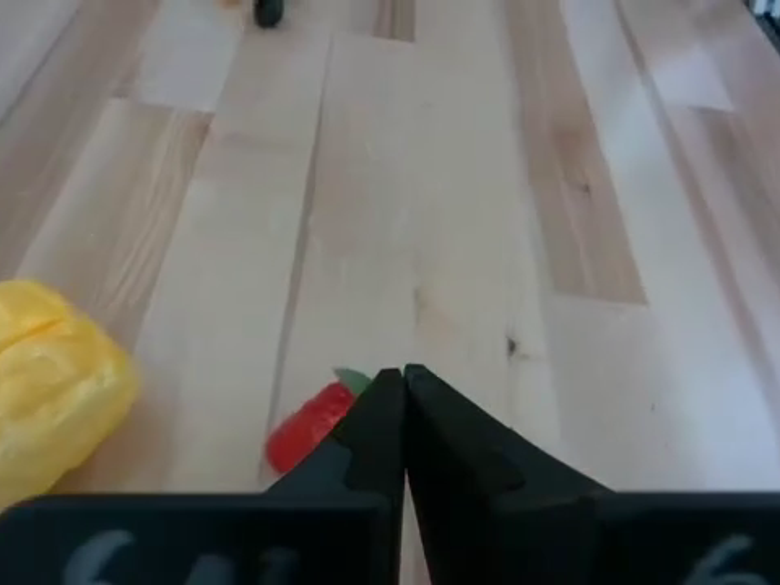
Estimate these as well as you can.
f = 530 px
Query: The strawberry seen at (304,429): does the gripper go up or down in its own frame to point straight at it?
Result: Down.
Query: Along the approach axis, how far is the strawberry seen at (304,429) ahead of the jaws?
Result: Around 0.022 meters.
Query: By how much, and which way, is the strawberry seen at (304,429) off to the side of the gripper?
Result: Left: 0.023 meters.
